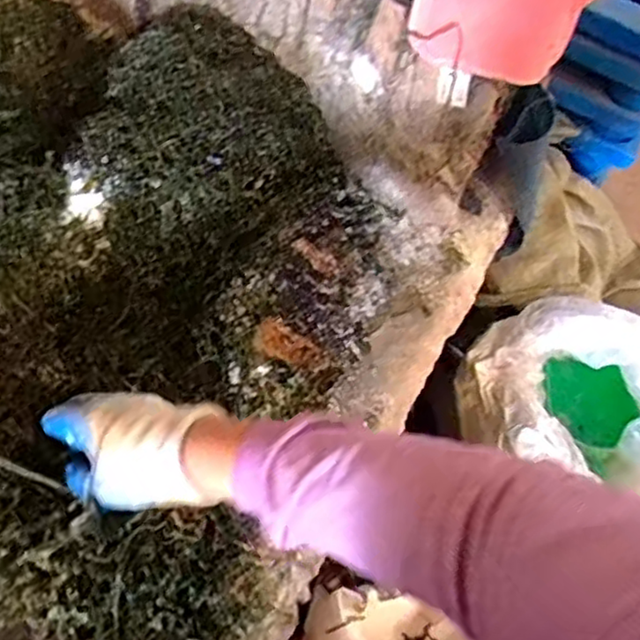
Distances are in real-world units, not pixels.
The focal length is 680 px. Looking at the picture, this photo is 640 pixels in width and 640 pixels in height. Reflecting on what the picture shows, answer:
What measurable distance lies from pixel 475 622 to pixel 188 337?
393 mm

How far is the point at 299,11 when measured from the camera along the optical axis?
76.1cm

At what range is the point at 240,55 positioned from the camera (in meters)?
0.773

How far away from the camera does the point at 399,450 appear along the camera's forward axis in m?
0.408

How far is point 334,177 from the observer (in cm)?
84.1

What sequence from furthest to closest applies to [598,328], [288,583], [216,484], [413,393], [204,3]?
1. [598,328]
2. [204,3]
3. [413,393]
4. [288,583]
5. [216,484]

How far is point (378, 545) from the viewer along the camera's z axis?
0.411m

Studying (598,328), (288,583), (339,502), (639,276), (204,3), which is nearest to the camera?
(339,502)

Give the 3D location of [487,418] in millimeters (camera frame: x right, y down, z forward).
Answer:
(272, 159, 1166)

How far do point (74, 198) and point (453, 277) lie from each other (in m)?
0.429

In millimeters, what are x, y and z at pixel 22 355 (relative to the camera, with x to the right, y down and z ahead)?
(-269, 32, 600)

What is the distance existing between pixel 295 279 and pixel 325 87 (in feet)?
0.769

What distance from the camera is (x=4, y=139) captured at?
0.652 m

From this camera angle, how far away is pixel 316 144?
2.708ft

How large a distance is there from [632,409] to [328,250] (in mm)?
678

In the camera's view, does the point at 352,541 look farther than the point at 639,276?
No

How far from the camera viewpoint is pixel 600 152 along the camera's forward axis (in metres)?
1.407

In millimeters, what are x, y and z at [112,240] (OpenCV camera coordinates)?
(-220, -85, 701)

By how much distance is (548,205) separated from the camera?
1.273 metres

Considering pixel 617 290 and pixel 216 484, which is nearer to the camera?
pixel 216 484

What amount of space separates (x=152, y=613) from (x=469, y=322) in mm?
1164

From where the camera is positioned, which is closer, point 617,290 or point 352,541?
point 352,541

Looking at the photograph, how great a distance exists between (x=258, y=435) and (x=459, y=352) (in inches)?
47.40
